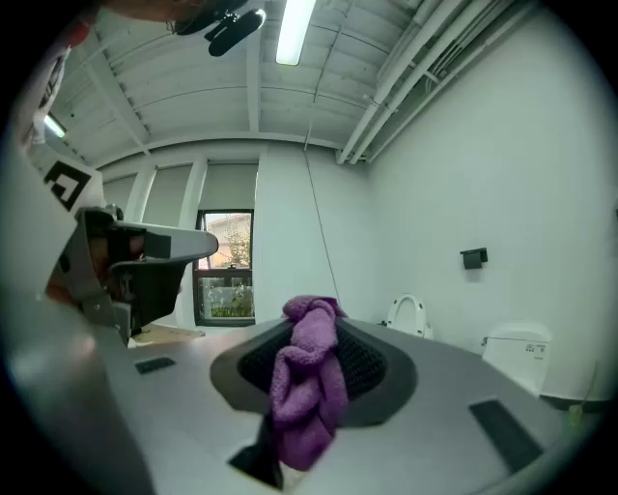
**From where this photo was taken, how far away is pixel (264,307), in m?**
1.33 meters.

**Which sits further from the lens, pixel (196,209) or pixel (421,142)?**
Farther: pixel (196,209)

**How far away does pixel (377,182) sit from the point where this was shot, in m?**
Looks like 1.83 meters.

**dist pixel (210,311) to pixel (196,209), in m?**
1.31 meters

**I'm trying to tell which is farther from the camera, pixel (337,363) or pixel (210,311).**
Pixel (210,311), it's more distant.

